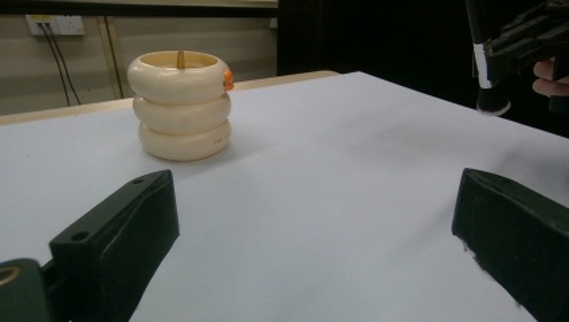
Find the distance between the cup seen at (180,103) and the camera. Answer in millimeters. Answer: ~281 mm
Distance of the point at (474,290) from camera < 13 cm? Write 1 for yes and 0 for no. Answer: 0
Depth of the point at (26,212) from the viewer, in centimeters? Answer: ~23.6 cm
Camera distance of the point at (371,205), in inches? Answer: ~11.1 in
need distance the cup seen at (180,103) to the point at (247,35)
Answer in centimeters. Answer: ~166.7 cm
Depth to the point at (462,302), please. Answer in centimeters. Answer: ~20.0 cm
